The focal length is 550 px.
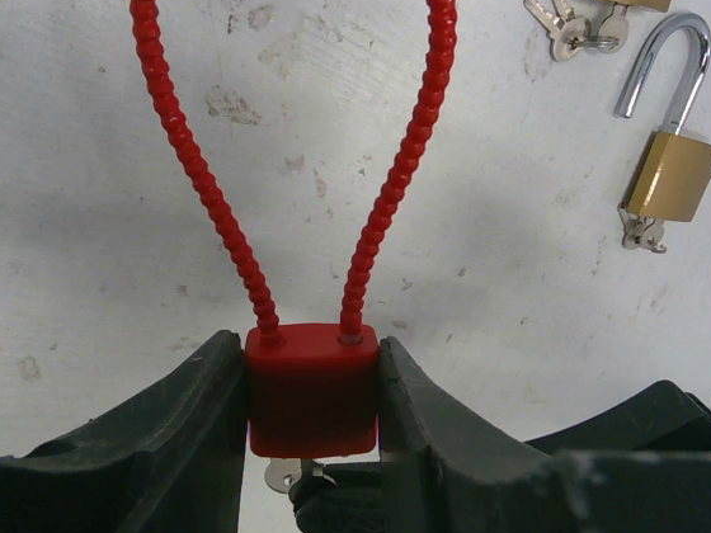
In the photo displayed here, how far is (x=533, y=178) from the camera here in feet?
0.987

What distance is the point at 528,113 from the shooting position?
0.279 meters

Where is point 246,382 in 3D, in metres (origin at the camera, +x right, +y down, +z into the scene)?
(-0.026, 0.028, 0.129)

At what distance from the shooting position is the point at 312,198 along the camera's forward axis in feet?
0.765

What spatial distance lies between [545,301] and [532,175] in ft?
0.313

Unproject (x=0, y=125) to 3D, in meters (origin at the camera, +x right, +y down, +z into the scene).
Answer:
(-0.108, -0.043, 0.163)

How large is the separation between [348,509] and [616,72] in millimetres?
266

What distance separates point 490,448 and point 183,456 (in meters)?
0.044

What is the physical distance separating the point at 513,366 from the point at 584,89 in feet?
0.586

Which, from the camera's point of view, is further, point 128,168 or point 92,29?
point 128,168

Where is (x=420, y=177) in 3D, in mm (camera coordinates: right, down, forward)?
(30, -41, 259)

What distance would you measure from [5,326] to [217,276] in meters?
0.079

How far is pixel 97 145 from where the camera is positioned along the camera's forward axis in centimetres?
18.0

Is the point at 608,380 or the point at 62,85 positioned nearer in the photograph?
the point at 62,85

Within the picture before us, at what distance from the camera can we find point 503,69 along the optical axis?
0.258 meters

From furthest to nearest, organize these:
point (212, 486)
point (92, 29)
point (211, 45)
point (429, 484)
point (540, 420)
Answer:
point (540, 420) → point (211, 45) → point (92, 29) → point (212, 486) → point (429, 484)

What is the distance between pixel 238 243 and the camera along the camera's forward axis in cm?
12.4

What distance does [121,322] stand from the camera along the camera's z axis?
0.211 metres

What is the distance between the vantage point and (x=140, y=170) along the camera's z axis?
7.50 inches

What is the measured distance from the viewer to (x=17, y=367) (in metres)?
0.196

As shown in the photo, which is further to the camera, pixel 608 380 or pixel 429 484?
pixel 608 380

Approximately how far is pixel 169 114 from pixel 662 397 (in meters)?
0.163

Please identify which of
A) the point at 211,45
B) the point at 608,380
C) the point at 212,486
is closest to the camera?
the point at 212,486
